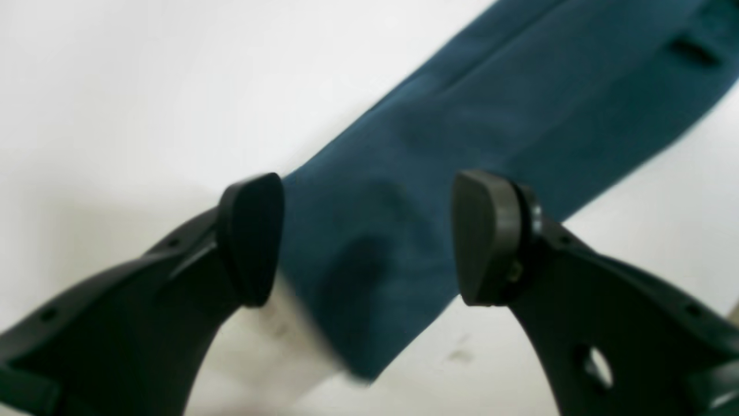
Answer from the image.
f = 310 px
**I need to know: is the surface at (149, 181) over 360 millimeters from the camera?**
No

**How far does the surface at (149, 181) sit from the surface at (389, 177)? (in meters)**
About 0.160 meters, straight-line.

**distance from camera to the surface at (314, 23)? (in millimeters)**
202 millimeters, roughly.

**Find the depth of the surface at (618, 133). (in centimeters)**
Depth: 19.7 centimeters.

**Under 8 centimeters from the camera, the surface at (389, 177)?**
No

